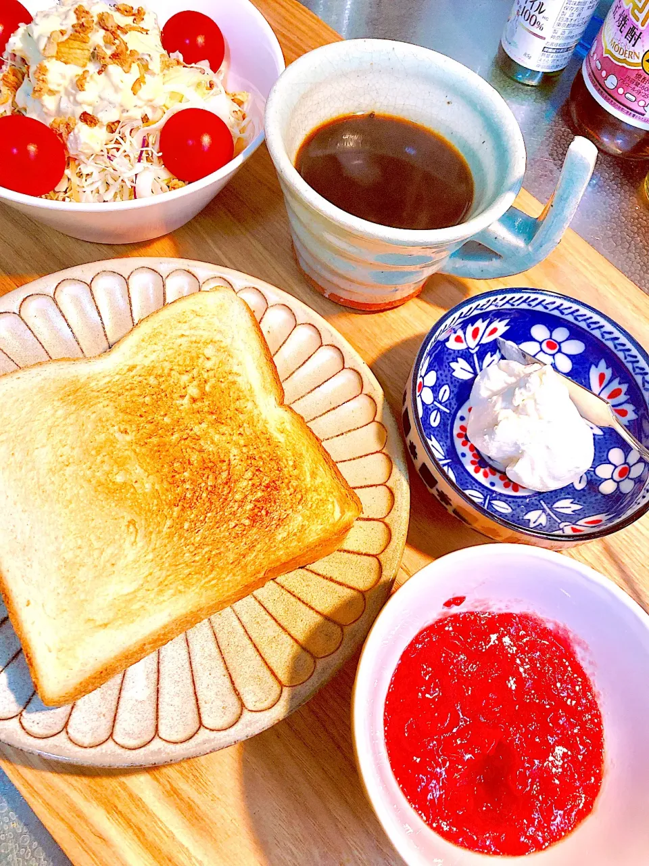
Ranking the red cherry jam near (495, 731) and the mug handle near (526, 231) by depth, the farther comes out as the mug handle.
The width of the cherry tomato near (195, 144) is 1 inch.
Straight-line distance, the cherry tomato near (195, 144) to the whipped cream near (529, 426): 6 inches.
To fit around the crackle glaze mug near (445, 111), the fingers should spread 4 inches.
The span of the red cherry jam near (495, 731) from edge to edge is 3 inches.
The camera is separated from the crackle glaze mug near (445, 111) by 13 inches.
